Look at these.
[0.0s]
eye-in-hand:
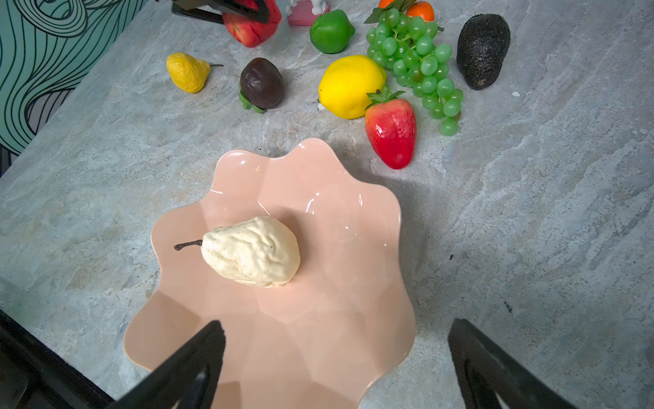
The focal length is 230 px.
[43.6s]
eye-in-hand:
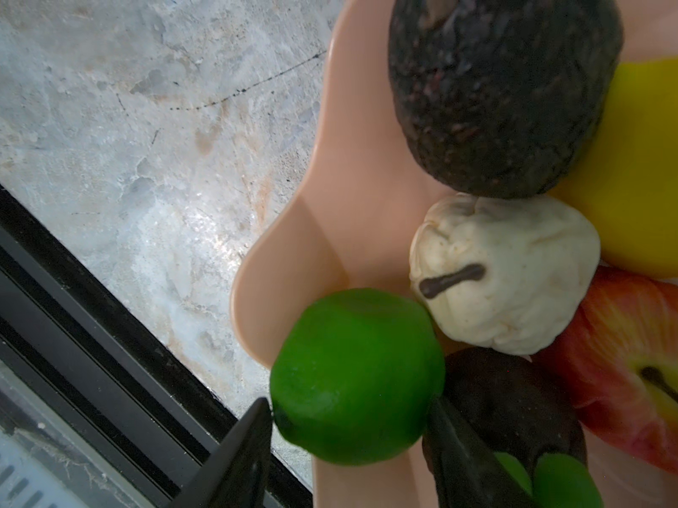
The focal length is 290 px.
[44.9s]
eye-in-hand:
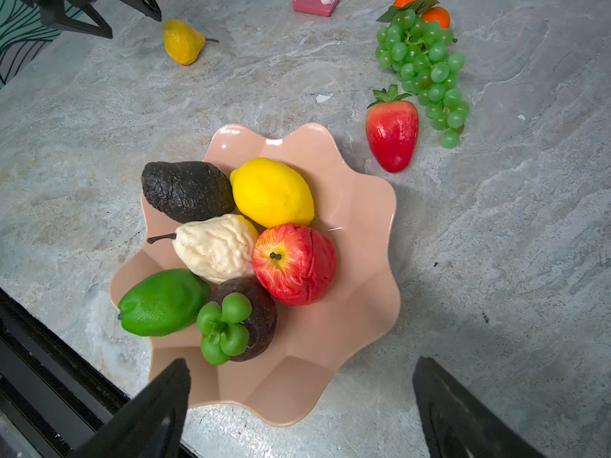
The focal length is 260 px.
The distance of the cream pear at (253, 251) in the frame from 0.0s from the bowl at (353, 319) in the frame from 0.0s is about 10.6 cm.
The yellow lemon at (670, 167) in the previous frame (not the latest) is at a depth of 8.2 cm.
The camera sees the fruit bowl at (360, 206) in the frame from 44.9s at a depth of 24.6 cm.
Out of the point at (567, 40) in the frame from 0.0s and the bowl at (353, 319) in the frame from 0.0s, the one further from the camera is the point at (567, 40) in the frame from 0.0s.
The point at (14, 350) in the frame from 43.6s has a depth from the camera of 17.4 cm.
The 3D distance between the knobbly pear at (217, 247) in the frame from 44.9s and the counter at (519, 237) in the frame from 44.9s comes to 29.4 cm.
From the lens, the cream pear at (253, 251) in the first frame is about 20.1 cm away.
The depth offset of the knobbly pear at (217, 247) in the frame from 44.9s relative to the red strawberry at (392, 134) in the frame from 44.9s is -6.4 cm.
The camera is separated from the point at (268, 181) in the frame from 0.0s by 26.0 cm.
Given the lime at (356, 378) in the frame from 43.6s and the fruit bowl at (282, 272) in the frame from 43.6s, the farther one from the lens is the fruit bowl.
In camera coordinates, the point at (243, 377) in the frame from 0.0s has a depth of 20.4 cm.
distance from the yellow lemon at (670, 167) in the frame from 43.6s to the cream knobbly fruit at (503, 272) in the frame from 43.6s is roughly 6.0 cm
